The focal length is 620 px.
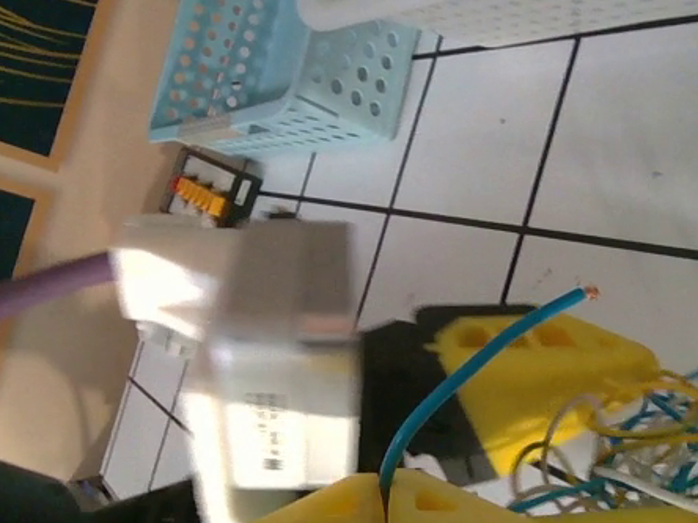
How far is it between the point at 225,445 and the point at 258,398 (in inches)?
0.60

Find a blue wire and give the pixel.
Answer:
(481, 360)

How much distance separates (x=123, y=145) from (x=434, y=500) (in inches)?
25.19

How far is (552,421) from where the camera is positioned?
0.546 feet

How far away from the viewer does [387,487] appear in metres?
0.083

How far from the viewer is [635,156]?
263 mm

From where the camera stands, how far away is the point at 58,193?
2.044 feet

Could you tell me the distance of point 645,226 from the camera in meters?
0.251

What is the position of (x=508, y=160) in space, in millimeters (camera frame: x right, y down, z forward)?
(81, -51, 315)

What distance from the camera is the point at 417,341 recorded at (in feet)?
0.591

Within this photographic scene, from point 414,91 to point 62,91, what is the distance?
1.293 feet

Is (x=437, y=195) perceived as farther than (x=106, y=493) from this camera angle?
No

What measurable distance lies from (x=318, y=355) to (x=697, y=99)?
8.74 inches

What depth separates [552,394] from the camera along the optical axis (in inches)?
6.55

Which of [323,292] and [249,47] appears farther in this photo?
[249,47]

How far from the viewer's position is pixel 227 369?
0.105 m

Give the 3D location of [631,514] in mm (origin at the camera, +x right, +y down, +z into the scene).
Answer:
(60, 54, 128)

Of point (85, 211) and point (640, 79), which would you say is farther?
point (85, 211)
